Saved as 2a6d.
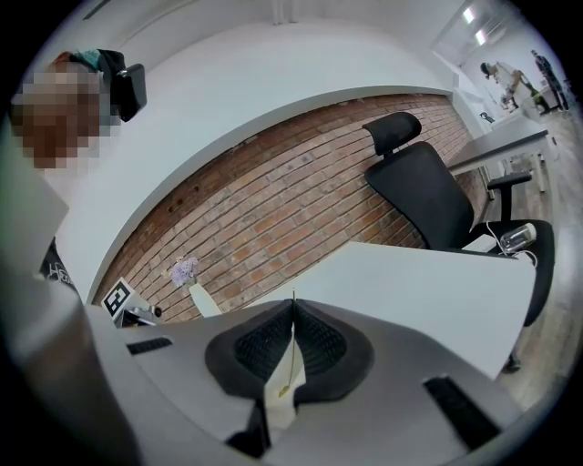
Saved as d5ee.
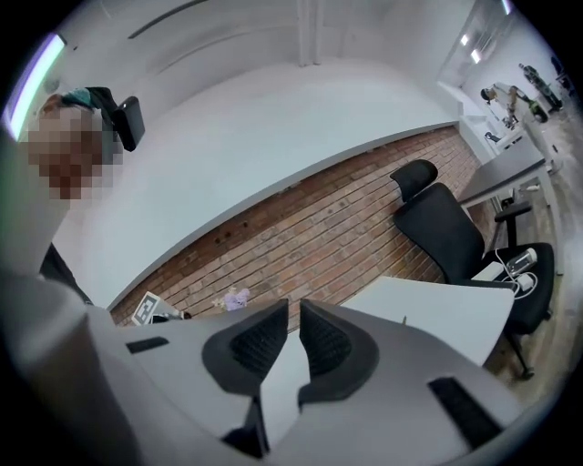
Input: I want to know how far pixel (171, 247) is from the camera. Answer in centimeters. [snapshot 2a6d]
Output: 60.6
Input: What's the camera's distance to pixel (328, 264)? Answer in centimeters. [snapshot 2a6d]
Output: 54.8
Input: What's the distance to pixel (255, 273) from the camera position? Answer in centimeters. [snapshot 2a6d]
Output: 62.4
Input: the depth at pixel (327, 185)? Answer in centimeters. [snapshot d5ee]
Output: 80.0
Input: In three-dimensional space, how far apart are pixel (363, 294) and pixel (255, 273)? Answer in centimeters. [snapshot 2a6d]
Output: 49.0
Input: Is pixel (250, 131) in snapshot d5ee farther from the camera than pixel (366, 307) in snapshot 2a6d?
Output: yes
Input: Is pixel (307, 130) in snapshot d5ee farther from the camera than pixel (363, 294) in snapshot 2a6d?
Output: yes
